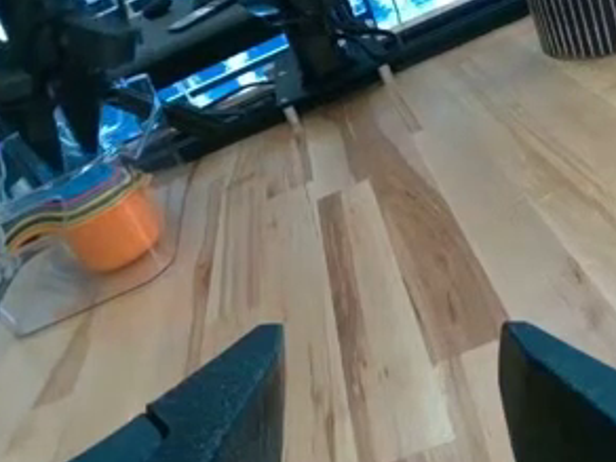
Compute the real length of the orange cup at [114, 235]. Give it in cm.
7.2 cm
